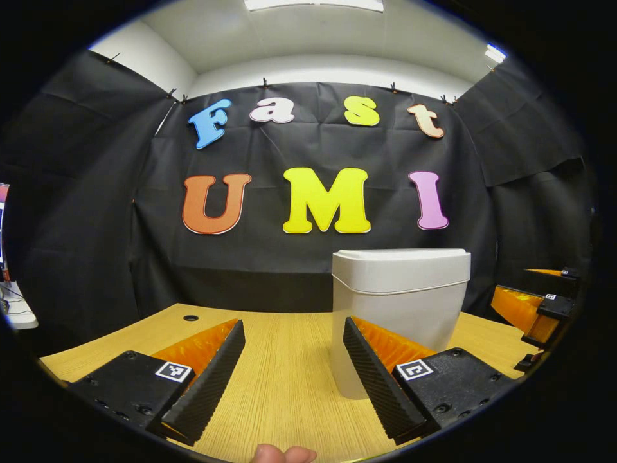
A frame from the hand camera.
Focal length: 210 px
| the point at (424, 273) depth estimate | 20.4 centimetres |
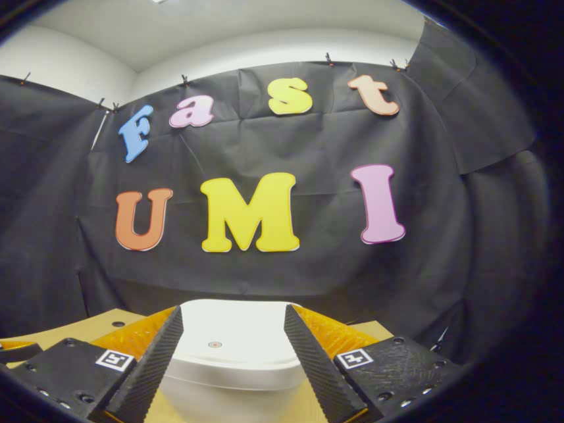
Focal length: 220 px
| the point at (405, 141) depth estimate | 67.3 centimetres |
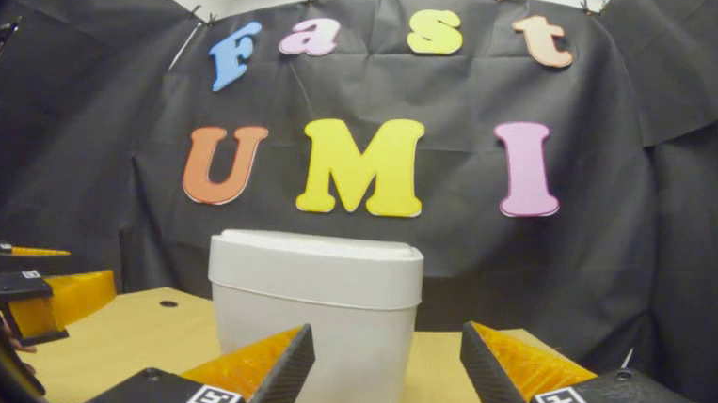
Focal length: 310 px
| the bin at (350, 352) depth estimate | 23.0 centimetres |
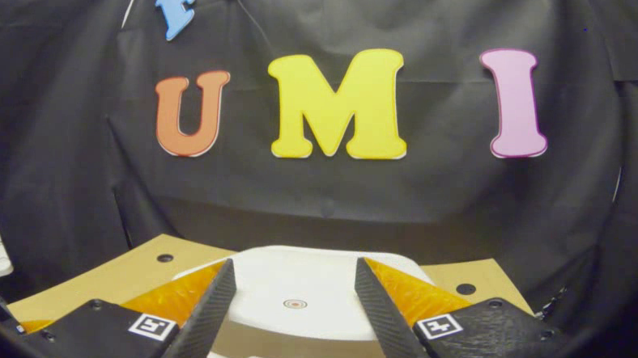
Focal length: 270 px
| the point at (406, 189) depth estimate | 59.8 centimetres |
